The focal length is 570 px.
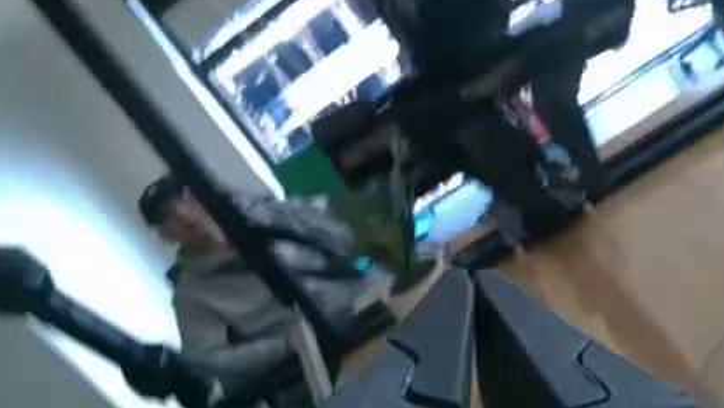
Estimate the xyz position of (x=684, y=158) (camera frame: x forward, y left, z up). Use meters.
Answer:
(0.678, -0.414, 0.058)

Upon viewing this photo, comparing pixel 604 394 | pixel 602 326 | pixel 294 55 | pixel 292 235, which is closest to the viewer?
pixel 604 394

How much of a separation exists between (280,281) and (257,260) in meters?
0.045

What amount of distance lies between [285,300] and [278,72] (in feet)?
9.601

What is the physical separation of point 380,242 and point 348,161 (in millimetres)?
411

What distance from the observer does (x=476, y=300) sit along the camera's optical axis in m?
0.089

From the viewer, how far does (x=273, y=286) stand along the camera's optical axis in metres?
0.841

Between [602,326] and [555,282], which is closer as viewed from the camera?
[602,326]

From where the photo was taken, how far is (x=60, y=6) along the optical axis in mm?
702

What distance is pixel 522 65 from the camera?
275 mm

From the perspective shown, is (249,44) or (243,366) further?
(249,44)

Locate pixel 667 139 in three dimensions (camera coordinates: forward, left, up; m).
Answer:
(0.727, -0.419, 0.089)

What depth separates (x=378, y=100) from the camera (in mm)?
280

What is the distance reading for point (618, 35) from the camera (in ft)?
0.950

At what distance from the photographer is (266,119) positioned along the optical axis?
368.9 centimetres

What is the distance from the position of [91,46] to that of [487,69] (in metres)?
0.598

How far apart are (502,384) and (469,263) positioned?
74.5cm

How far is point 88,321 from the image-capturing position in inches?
33.14

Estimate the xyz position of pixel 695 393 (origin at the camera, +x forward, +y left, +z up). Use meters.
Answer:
(0.392, -0.246, -0.140)

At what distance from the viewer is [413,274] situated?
0.732 metres

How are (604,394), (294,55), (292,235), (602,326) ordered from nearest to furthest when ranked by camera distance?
(604,394), (602,326), (292,235), (294,55)

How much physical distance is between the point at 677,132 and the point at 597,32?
53.7 centimetres

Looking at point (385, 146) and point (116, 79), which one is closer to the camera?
point (385, 146)
